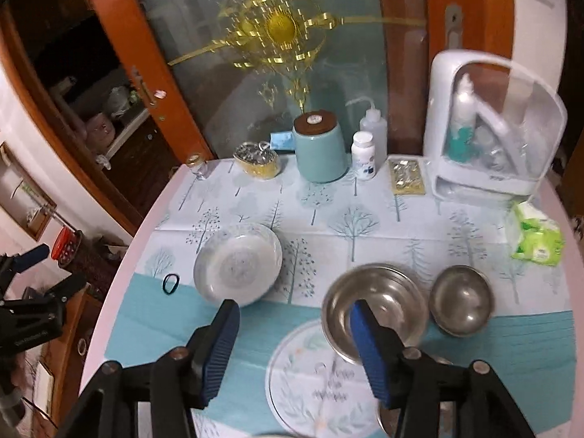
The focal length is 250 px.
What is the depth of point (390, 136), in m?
0.559
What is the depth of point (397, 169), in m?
0.512
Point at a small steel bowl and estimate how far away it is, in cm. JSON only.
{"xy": [462, 299], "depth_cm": 30.5}
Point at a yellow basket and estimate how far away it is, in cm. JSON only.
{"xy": [258, 160], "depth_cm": 56.6}
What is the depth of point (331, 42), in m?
0.388
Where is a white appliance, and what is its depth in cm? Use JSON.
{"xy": [494, 130], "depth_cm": 27.1}
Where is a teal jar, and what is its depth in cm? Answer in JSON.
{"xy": [321, 150], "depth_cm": 47.0}
